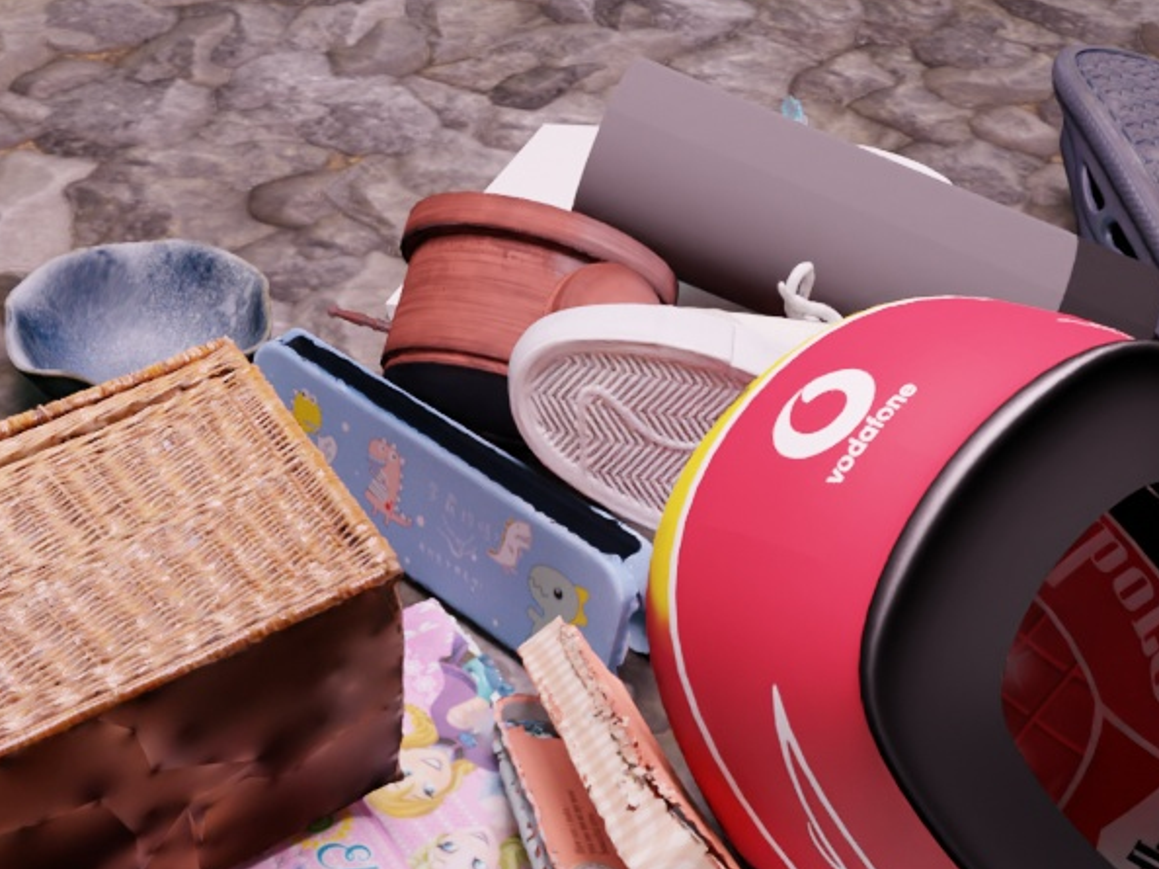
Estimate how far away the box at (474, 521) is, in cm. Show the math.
Edges: (253, 360), (640, 619)
Actual span ~ 18.2 cm
Span in pixels = sqrt((640 - 253)**2 + (619 - 360)**2) = 466 px
Focal length ~ 1790 px
Distance from the camera = focal length * actual span / span in pixels = 1790 * 18.2 / 466 = 69.9 cm
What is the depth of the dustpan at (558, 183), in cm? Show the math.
Edges: (517, 152), (951, 184)
Actual span ~ 21.7 cm
Span in pixels = sqrt((951 - 517)**2 + (184 - 152)**2) = 435 px
Distance from the camera = focal length * actual span / span in pixels = 1790 * 21.7 / 435 = 89.3 cm
